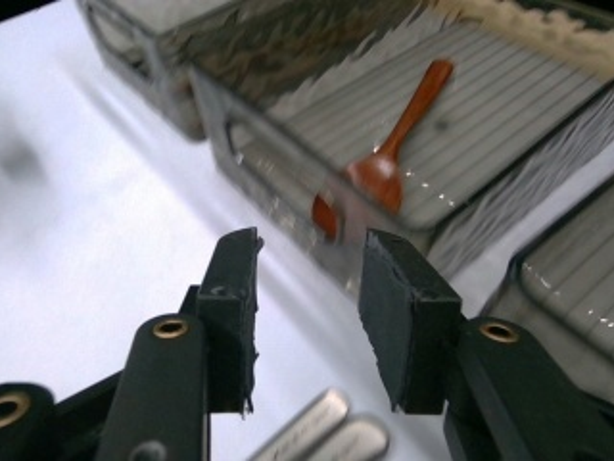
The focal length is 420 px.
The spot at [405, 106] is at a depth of 11 inches.
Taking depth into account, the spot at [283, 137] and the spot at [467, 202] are 3 inches apart.
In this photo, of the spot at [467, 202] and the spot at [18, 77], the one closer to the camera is the spot at [467, 202].
